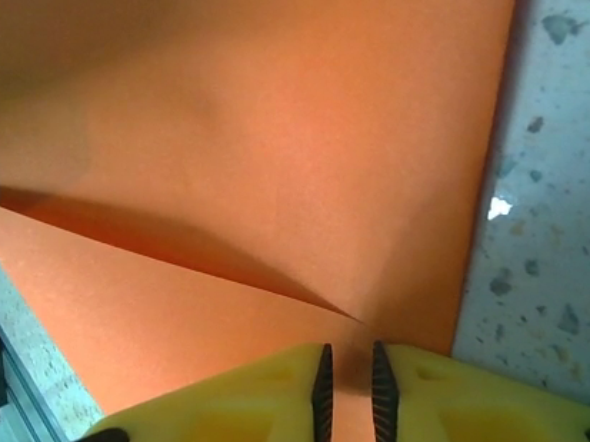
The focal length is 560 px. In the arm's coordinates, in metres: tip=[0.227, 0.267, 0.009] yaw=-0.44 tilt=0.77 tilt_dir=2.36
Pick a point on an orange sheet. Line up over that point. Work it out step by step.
Orange sheet: pixel (237, 27)
Where the gripper would land: (356, 369)
Error right in the image ≈ -0.022 m
Error up in the image ≈ 0.056 m
Image right, in the arm's axes = (cos(yaw), sin(yaw)) = (cos(-0.44), sin(-0.44)) = (0.905, -0.426)
Image up, in the arm's axes = (-sin(yaw), cos(yaw)) = (0.426, 0.905)
Move = error right × image right + error up × image up = -0.022 × (0.905, -0.426) + 0.056 × (0.426, 0.905) = (0.004, 0.060) m
Target = tip + move = (0.227, 0.267) + (0.004, 0.060) = (0.231, 0.327) m
Distance to move = √(0.004² + 0.060²) = 0.060 m
Lined up before the move (within 0.02 m)? 0.060 ≥ 0.02, so no
